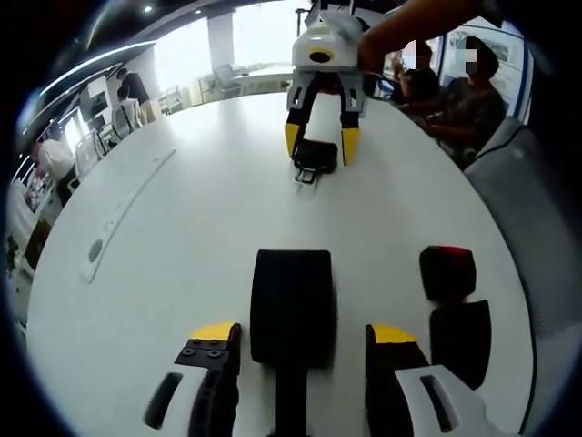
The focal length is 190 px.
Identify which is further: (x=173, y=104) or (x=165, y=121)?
(x=173, y=104)

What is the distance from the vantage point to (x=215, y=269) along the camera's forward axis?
159 millimetres

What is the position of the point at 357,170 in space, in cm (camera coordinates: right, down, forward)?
(7.8, -8.6, 24.8)

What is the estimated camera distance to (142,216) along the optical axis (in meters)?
0.204

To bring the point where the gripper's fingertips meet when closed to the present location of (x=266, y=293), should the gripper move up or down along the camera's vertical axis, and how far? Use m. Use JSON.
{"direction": "up", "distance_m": 0.020}

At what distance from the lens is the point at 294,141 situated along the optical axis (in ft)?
0.752

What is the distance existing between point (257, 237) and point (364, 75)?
238 millimetres

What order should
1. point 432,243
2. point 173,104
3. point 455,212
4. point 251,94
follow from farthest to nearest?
point 173,104, point 251,94, point 455,212, point 432,243

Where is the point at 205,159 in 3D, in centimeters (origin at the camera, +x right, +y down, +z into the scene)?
(-15.9, -12.3, 27.8)

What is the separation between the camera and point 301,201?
0.686 ft

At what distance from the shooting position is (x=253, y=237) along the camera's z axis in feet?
0.593

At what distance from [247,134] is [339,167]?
20.3 centimetres

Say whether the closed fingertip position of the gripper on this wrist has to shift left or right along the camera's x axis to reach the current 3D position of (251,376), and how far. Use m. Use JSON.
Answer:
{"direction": "left", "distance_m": 0.039}

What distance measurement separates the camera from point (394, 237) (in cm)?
17.9

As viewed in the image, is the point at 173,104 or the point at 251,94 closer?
the point at 251,94

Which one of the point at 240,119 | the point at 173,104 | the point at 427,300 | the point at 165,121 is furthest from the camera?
the point at 173,104

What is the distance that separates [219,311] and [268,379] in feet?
0.214

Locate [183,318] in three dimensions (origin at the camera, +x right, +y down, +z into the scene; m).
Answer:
(-0.099, 0.072, 0.129)

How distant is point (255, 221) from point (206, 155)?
0.196 metres

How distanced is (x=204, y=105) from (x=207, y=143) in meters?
0.482

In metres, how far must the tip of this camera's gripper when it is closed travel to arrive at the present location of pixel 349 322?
0.038

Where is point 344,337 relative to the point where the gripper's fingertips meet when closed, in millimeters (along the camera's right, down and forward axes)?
(28, 18, 9)

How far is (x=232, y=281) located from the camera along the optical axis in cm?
15.2

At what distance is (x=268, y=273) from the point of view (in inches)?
4.87

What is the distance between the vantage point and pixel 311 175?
0.221 meters

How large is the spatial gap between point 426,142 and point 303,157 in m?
0.332

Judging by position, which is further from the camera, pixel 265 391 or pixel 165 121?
pixel 165 121
